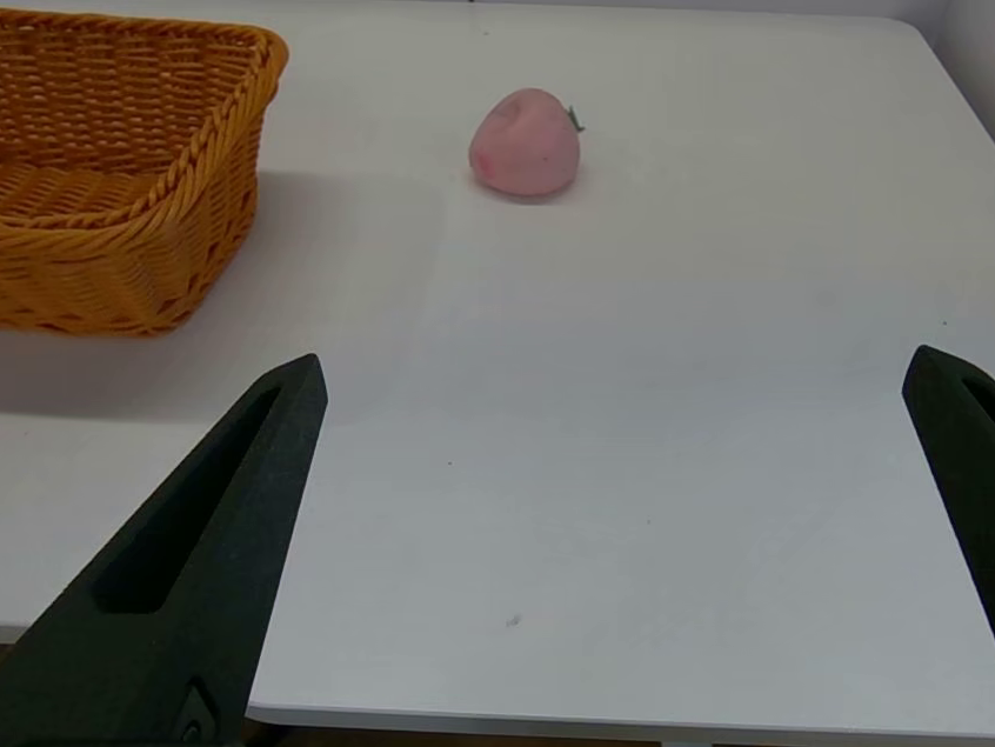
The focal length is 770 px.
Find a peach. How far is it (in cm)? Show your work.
Pixel: (525, 141)
Opposite edges: (522, 200), (526, 88)
Apparent size = sqrt((526 - 522)^2 + (200 - 88)^2) = 112 px
Physical size ≈ 6.0 cm
Depth = focal length * physical size / apparent size = 770 * 6.0 / 112 = 41.2 cm
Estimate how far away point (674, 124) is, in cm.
47.2
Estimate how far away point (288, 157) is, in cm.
42.9
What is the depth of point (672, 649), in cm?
24.8
